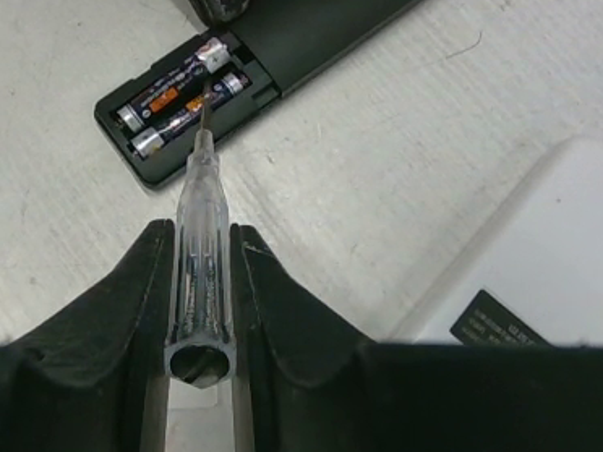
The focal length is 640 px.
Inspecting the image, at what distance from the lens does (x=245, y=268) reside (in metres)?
0.115

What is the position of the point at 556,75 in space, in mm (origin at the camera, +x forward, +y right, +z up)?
(238, 91, 55)

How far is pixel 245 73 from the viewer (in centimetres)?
21.5

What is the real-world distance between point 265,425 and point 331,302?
0.149 meters

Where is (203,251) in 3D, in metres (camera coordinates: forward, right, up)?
(0.130, -0.020, -0.005)

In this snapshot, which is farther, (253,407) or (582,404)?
(253,407)

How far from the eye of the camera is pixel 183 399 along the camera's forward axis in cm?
20.1

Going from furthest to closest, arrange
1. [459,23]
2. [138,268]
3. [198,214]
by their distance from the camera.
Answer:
[459,23]
[198,214]
[138,268]

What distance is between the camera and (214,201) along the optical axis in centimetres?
14.7

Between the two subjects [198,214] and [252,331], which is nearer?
[252,331]

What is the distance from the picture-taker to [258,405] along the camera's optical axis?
0.071m

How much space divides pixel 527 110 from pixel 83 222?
16.0 centimetres

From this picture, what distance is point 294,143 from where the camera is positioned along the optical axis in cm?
22.3

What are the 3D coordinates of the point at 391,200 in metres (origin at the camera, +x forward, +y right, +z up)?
(0.222, 0.030, 0.009)

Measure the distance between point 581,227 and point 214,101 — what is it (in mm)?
122

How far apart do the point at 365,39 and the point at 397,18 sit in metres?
0.017

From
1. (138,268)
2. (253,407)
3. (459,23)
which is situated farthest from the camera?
(459,23)

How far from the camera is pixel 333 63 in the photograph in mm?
229

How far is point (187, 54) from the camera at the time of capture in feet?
0.707

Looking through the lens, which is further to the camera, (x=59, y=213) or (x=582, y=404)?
(x=59, y=213)

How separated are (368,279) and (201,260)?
0.324 feet

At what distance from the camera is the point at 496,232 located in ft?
0.681
